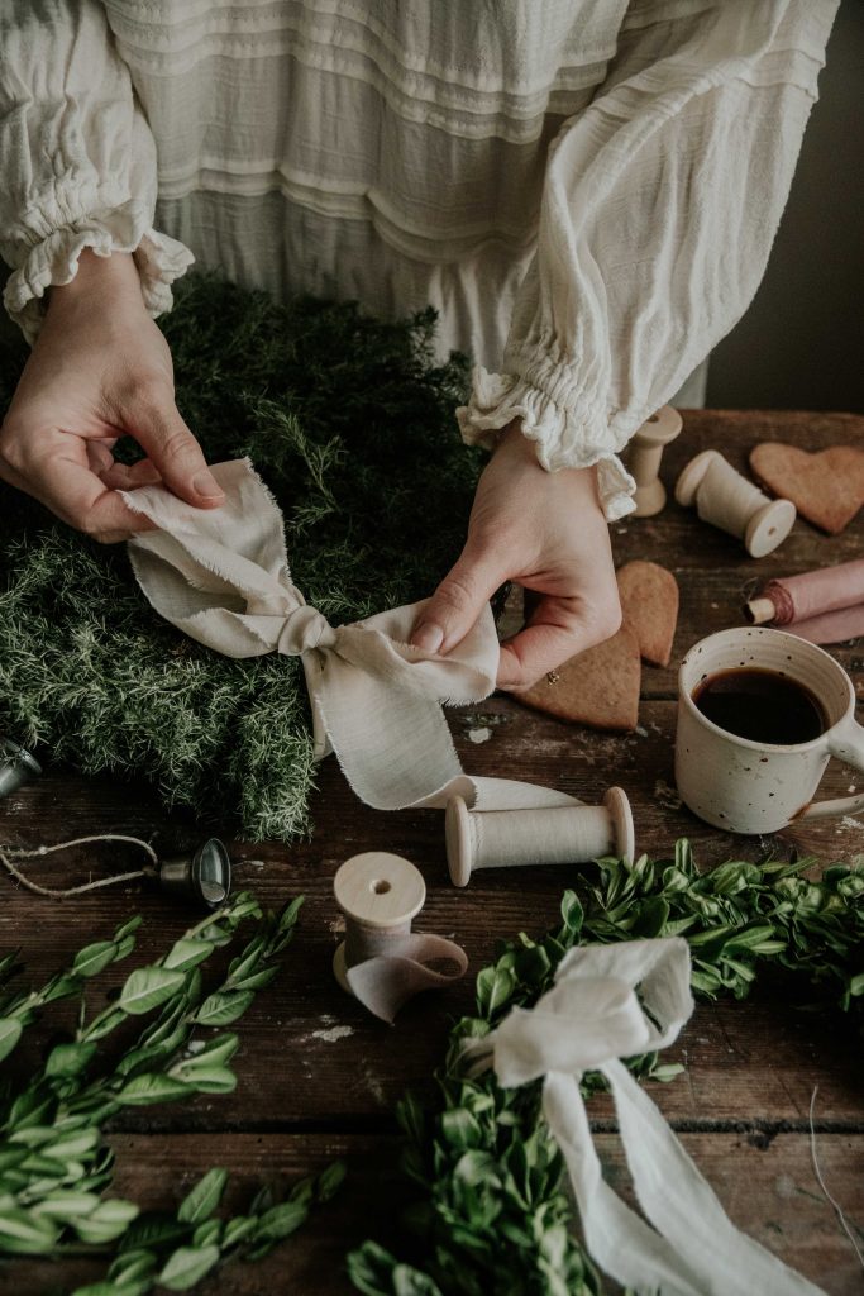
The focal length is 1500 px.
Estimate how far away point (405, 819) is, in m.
0.722
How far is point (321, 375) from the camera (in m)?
0.823
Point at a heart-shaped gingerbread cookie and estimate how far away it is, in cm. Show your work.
Pixel: (593, 686)
Opposite edges: (536, 709), (640, 666)
Apparent span = √((640 - 536)² + (709 - 666)²) = 113 px
Actual span ≈ 5.8 cm
Distance from the camera = focal length × actual span / apparent span = 1500 × 5.8 / 113 = 77.0 cm
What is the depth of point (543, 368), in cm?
73.7
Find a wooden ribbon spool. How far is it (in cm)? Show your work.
Pixel: (536, 834)
Opposite edges: (447, 844), (633, 825)
Apparent span = √((633 - 447)² + (844 - 825)²) = 187 px
Actual span ≈ 8.5 cm
Distance from the camera = focal length × actual span / apparent span = 1500 × 8.5 / 187 = 68.2 cm
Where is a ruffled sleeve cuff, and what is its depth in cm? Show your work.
Pixel: (554, 428)
Opposite edges: (475, 386), (635, 482)
Apparent span = √((635 - 475)² + (482 - 386)²) = 187 px
Actual span ≈ 9.3 cm
Distance from the camera = focal length × actual span / apparent span = 1500 × 9.3 / 187 = 74.6 cm
